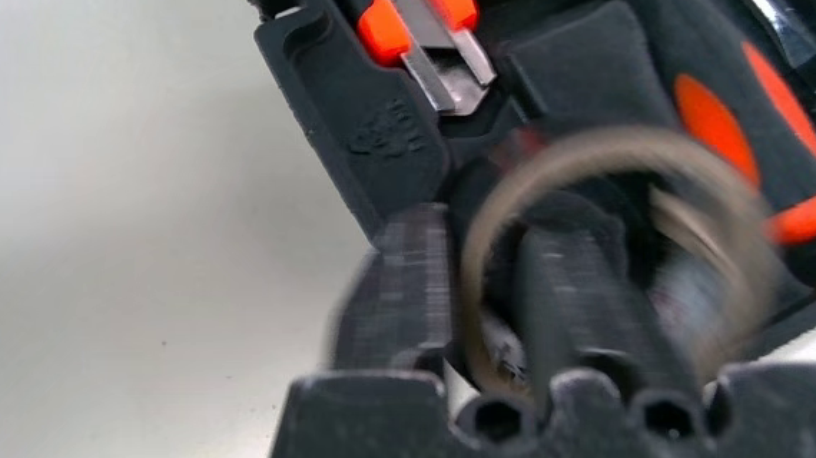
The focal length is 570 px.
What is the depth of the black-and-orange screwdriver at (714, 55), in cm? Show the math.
Actual size ≈ 2.1 cm
Endpoints: (669, 89), (744, 34)
Size in the image = sqrt((744 - 669)^2 + (89 - 34)^2) = 93 px
Depth = focal length * actual size / size in the image = 570 * 2.1 / 93 = 12.9 cm
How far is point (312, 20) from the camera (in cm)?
12.3
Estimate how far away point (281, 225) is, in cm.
13.1
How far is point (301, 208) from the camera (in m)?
0.13
